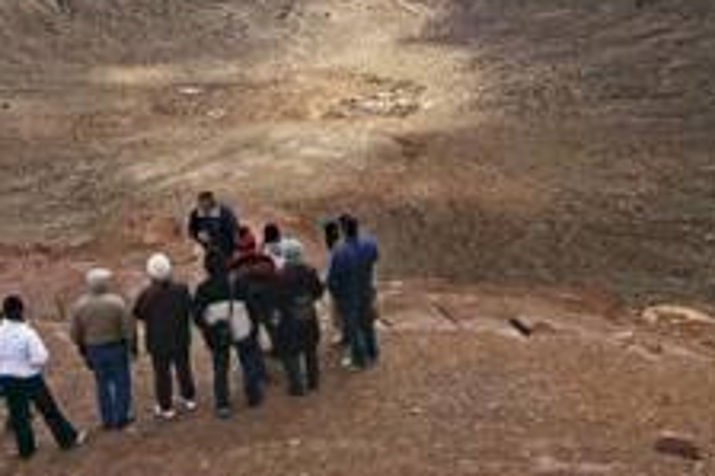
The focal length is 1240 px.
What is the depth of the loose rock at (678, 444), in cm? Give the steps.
Endpoints: (654, 440), (703, 453)
True size ≈ 34.8 cm
Size in the image = √((703 − 654)² + (453 − 440)²) = 51 px
Depth = focal length × true size / size in the image = 1240 × 34.8 / 51 = 846.1 cm
